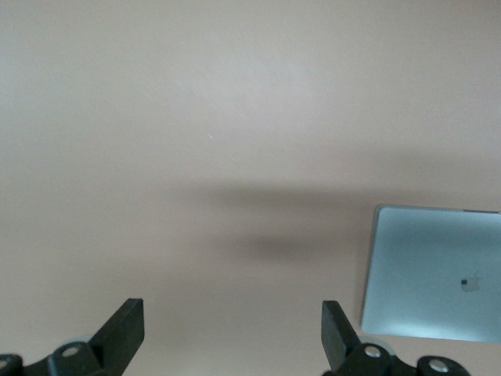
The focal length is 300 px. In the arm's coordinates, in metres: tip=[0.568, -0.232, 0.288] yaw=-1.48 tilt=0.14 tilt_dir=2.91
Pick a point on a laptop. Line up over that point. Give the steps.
Laptop: at (434, 287)
Going straight down, the gripper lands at: (254, 190)
Offset right in the image ≈ 0.272 m
Offset up in the image ≈ -0.152 m
Image right, in the arm's axes = (cos(yaw), sin(yaw)) = (cos(-1.48), sin(-1.48)) = (0.091, -0.996)
Image up, in the arm's axes = (-sin(yaw), cos(yaw)) = (0.996, 0.091)
Move = offset right × image right + offset up × image up = 0.272 × (0.091, -0.996) + (-0.152) × (0.996, 0.091) = (-0.127, -0.285) m
Target = tip + move = (0.568, -0.232) + (-0.127, -0.285) = (0.441, -0.517) m
Length of the move = √((-0.127)² + (-0.285)²) = 0.312 m
Already lined up (within 0.02 m)? 0.312 ≥ 0.02, so no
